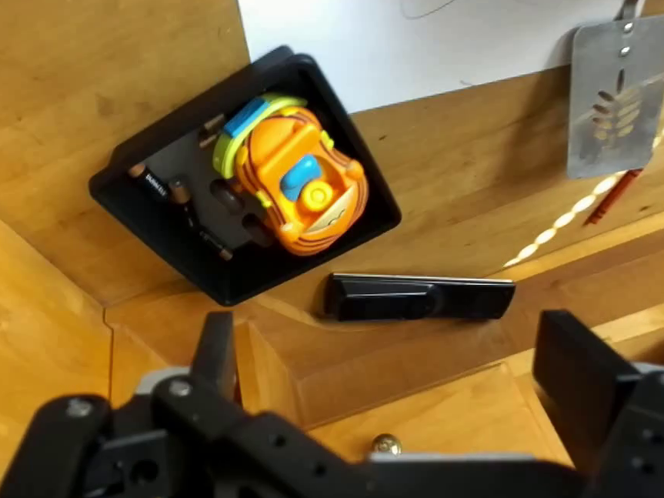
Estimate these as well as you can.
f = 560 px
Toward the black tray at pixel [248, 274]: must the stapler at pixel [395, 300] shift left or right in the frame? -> left
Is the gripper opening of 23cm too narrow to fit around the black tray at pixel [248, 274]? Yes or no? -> no
